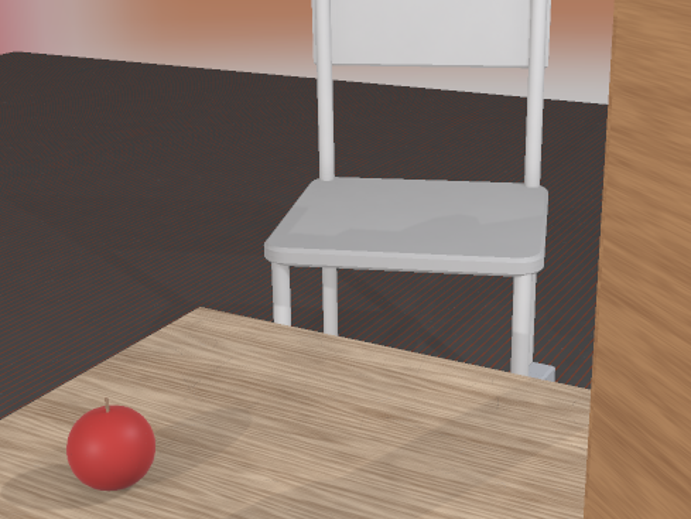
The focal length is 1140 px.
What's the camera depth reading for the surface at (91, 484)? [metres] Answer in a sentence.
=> It's roughly 0.77 metres from the lens.
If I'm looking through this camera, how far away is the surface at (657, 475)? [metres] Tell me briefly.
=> Roughly 0.52 metres.
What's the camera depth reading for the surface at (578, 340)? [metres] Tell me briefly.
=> About 2.56 metres.
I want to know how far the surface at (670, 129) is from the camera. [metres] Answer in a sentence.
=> The depth is 0.47 metres.
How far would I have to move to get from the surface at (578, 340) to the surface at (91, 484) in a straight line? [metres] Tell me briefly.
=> Approximately 1.92 metres.
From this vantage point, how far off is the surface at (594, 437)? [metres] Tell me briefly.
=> Roughly 0.57 metres.
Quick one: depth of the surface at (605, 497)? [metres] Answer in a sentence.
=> I'd say 0.57 metres.
